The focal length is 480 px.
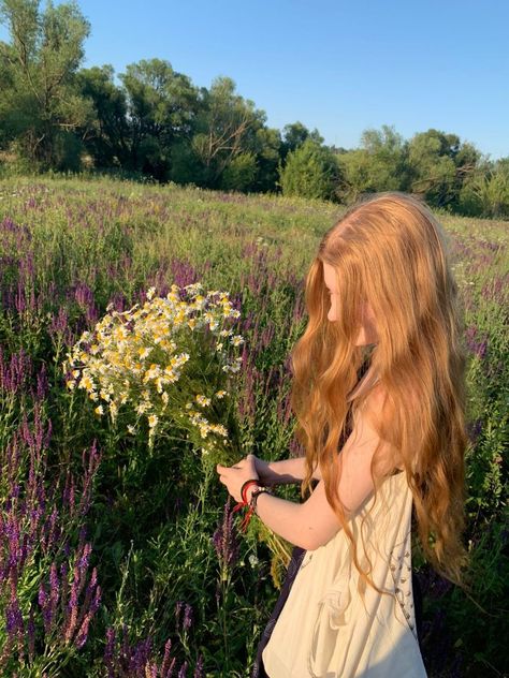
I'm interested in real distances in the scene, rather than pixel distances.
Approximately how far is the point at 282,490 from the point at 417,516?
1112 mm

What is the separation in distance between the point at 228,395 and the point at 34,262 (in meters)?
3.09

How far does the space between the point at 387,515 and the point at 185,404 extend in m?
0.98

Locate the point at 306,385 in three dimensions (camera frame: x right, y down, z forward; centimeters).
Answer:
(22, 20, 204)

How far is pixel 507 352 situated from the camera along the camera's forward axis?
4.66m

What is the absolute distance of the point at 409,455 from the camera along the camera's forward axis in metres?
1.26

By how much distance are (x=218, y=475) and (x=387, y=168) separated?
43.9 m

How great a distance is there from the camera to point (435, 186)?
4722cm

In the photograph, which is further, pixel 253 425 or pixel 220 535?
pixel 253 425

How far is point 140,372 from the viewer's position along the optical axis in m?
2.02

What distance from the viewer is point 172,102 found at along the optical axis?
118 feet

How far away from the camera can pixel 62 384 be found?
10.4 feet

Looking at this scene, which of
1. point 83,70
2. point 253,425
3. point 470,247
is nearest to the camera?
point 253,425

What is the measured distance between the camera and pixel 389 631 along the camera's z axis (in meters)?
1.41

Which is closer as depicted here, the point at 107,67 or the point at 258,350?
the point at 258,350

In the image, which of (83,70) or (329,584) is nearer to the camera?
(329,584)

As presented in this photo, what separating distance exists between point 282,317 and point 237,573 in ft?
8.65

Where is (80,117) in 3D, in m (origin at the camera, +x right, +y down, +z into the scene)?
(-9.66, -12.28, 26.77)

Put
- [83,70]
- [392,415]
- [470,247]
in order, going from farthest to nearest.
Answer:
[83,70], [470,247], [392,415]

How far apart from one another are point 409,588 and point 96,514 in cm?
165

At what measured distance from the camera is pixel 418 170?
46.7 metres

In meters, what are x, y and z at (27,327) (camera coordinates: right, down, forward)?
(-1.60, -0.08, 3.41)

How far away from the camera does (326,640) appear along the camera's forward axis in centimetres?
140
